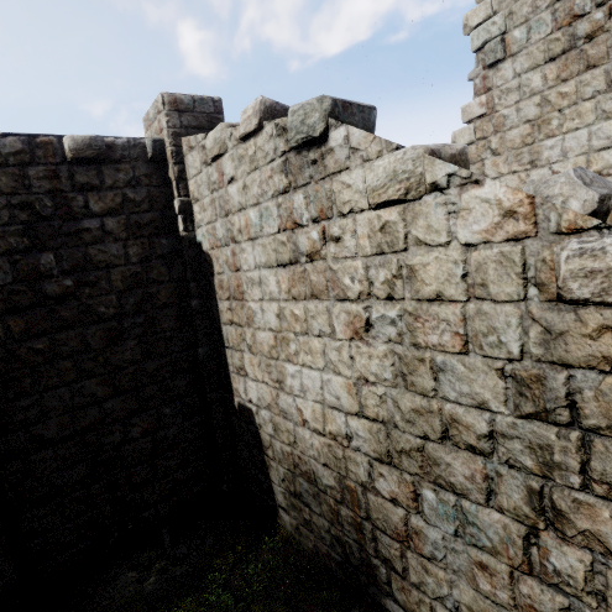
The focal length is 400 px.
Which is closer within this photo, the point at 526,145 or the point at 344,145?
the point at 344,145

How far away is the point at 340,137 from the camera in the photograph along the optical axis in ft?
13.9

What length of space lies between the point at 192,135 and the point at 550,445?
7.73 metres

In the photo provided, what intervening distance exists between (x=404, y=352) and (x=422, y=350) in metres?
0.22

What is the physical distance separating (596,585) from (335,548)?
3.62 metres

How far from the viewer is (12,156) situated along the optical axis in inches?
251

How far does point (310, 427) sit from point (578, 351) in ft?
12.1

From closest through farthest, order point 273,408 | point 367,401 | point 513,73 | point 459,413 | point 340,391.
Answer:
1. point 459,413
2. point 367,401
3. point 340,391
4. point 273,408
5. point 513,73

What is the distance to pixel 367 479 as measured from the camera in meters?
4.88

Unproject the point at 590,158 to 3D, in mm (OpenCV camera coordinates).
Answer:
(4669, -2420, 6608)

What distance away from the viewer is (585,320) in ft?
9.10

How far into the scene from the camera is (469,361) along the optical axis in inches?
139

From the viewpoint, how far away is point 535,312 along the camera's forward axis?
3.01 metres

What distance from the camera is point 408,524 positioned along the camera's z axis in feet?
14.7

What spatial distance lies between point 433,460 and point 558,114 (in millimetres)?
6401

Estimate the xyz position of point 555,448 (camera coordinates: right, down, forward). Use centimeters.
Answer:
(191, 108, 308)

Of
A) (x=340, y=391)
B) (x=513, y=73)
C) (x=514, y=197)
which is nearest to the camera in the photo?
(x=514, y=197)

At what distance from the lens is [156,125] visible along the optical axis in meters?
7.88

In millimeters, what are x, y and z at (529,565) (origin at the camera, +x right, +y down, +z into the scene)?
(1900, 2204, 3431)

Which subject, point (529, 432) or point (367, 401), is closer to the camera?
point (529, 432)

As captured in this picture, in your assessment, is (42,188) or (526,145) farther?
(526,145)

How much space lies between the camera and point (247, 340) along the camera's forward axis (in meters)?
6.82

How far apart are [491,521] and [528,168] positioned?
21.2ft
